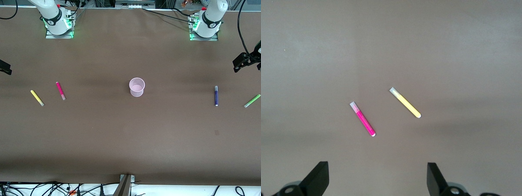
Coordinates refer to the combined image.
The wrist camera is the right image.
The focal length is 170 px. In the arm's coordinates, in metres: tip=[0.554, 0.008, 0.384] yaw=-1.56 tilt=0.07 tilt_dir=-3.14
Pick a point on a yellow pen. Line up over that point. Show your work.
Yellow pen: at (405, 103)
Going straight down, the gripper lands at: (386, 101)
Error right in the image: about 0.061 m
Error up in the image: about -0.005 m
Image right, in the arm's axes = (cos(yaw), sin(yaw)) = (cos(-1.56), sin(-1.56)) = (0.011, -1.000)
Image up, in the arm's axes = (-sin(yaw), cos(yaw)) = (1.000, 0.011)
Move = error right * image right + error up * image up = 0.061 * (0.011, -1.000) + (-0.005) * (1.000, 0.011) = (-0.004, -0.061) m
New position = tip + move = (0.554, 0.008) + (-0.004, -0.061) = (0.550, -0.053) m
Length of the move = sqrt((-0.004)^2 + (-0.061)^2) = 0.061 m
Lined up already (within 0.02 m)? 0.061 >= 0.02, so no
